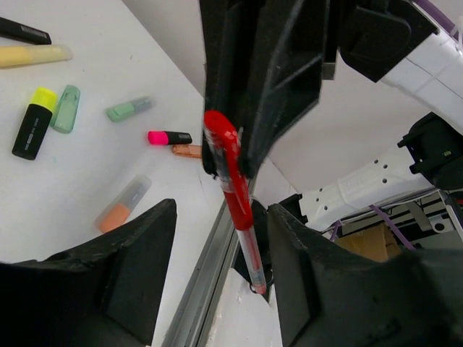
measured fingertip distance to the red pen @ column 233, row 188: 34 mm.
